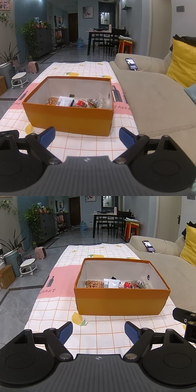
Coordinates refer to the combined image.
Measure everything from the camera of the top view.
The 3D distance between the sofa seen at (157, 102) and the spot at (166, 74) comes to 0.62 meters.
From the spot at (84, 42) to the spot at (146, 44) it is 3.30 meters.
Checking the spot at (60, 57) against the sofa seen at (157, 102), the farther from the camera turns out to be the spot at (60, 57).
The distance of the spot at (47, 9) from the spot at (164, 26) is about 4.01 meters.
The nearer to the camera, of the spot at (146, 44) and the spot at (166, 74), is the spot at (166, 74).
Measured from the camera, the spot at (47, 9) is 2.99 meters away.
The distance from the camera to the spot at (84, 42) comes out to 4.72 meters.
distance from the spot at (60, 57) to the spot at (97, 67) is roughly 2.50 meters
